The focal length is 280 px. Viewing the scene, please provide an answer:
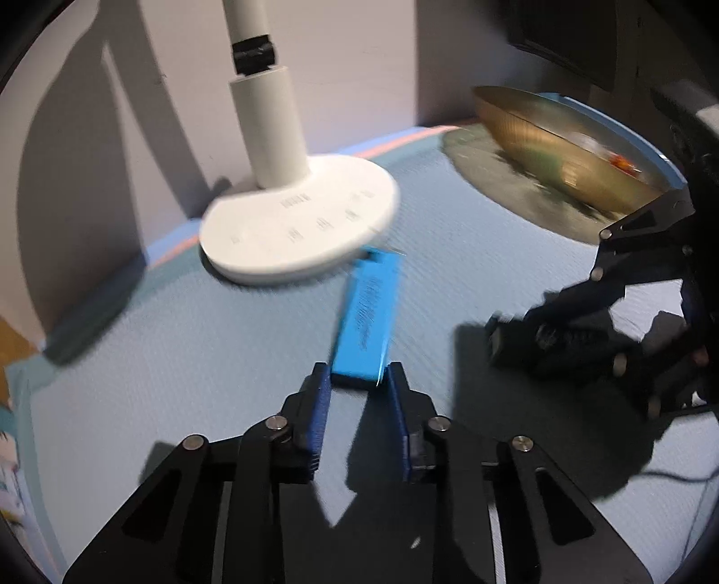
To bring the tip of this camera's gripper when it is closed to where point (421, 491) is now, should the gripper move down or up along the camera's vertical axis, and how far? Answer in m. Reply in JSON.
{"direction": "down", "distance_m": 0.045}

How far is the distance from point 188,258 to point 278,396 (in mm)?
140

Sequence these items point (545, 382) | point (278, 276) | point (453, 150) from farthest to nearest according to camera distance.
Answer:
point (453, 150), point (278, 276), point (545, 382)

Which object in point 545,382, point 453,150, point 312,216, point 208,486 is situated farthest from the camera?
point 453,150

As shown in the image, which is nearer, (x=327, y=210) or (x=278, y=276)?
(x=278, y=276)

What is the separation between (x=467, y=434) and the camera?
0.072 metres

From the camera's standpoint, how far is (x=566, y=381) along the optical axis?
4.37 inches

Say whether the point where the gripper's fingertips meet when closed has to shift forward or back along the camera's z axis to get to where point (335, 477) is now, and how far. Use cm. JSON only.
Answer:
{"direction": "back", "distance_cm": 3.1}

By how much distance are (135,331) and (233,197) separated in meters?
0.136

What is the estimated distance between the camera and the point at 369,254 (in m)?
0.163

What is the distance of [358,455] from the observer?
105mm

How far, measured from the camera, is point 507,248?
0.554 ft

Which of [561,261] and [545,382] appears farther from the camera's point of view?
[561,261]

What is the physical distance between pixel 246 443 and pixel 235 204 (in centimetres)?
19.2

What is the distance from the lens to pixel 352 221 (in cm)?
17.1

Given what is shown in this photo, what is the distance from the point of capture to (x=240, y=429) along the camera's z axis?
4.46 inches

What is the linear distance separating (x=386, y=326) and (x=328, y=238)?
0.220 feet

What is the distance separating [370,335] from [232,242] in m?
0.115

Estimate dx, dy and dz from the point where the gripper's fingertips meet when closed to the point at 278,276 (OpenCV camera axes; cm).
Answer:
(-4.5, -4.9, 2.5)

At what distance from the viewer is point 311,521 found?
0.288ft

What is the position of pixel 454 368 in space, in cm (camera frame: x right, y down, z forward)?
(4.7, 3.3, 12.5)

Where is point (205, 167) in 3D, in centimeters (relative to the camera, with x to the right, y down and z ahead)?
(-14.9, -13.1, 22.0)

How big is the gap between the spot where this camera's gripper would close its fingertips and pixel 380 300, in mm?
37

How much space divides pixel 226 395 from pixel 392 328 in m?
0.093

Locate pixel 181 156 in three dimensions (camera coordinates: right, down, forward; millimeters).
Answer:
(-165, -136, 196)

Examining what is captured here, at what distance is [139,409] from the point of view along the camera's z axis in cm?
11.6

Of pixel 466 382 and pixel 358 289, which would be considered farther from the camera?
pixel 358 289
